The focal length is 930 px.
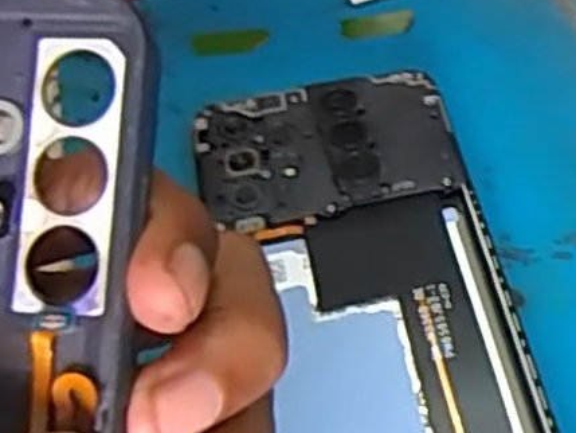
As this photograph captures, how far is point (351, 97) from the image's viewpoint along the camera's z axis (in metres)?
0.276

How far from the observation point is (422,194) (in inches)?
10.04

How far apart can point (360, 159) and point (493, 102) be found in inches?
1.95

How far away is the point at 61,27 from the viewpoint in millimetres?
150

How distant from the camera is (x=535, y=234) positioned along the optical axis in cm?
25.1

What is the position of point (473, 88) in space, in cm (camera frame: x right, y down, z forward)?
(5.8, -4.0, 28.6)

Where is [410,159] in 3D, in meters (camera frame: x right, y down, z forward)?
(0.035, -0.016, 0.262)

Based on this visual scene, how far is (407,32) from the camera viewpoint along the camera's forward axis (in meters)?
0.305

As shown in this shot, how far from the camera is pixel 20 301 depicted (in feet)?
0.490

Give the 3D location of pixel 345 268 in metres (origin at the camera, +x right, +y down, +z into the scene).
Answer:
(0.016, 0.013, 0.243)

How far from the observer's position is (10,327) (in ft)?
0.490

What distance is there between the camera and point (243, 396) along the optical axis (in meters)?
0.144

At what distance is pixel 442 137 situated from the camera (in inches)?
10.49
